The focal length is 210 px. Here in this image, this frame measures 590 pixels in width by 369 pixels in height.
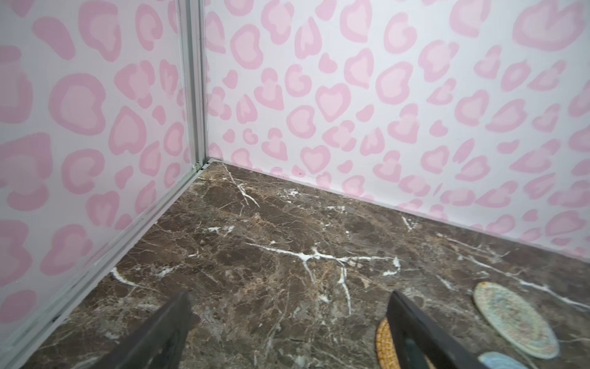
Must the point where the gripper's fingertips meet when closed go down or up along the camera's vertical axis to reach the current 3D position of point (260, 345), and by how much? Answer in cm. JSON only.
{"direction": "down", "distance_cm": 12.5}

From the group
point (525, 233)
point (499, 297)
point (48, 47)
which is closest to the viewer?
point (48, 47)

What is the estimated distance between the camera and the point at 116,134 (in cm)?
31.6

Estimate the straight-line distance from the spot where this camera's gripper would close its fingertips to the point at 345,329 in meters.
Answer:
0.232

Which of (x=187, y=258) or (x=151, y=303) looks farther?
(x=187, y=258)

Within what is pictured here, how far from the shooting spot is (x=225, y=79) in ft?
1.497

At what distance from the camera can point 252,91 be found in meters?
0.460

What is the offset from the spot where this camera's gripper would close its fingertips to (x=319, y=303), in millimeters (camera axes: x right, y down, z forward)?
(46, 107, 198)

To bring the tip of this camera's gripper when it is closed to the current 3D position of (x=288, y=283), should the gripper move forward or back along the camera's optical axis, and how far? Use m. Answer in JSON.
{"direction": "forward", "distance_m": 0.212}

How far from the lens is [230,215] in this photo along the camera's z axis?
1.281 ft

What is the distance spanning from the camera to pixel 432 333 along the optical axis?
0.222 feet

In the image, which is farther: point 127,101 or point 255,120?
point 255,120

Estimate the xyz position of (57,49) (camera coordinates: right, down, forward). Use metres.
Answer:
(-0.251, -0.138, 0.225)

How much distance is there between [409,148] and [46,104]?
59.0 centimetres

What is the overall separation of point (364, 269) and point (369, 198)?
0.767 ft

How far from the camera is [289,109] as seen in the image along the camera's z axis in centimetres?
46.6

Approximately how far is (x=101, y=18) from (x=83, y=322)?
34.0cm

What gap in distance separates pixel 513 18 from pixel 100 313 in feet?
2.322

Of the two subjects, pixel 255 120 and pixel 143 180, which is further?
pixel 255 120

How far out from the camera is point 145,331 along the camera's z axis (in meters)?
0.069

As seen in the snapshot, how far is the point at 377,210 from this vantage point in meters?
0.485

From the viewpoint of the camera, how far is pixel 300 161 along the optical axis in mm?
526

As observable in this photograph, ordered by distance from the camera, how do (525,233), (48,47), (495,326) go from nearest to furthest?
(48,47) < (495,326) < (525,233)

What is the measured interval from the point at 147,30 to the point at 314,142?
1.176 ft

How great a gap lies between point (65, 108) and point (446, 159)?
0.659 meters

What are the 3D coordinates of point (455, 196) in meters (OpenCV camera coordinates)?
(0.411, 0.029, 0.503)

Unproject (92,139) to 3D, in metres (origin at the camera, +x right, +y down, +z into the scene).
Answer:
(-0.267, -0.058, 0.283)
